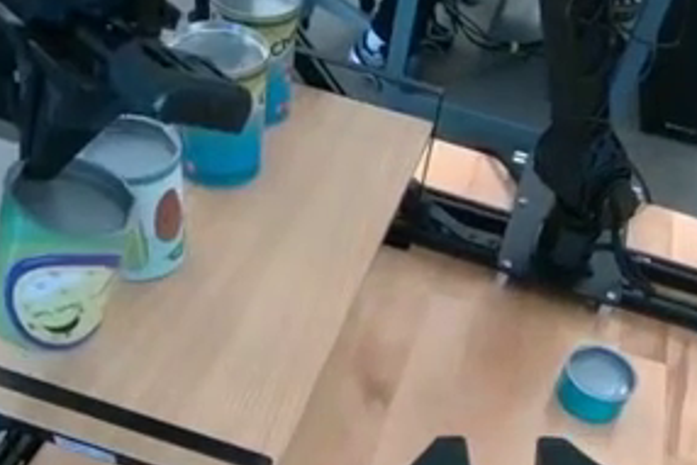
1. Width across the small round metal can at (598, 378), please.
2.4 inches.
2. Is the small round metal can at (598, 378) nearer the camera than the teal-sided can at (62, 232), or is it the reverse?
The teal-sided can.
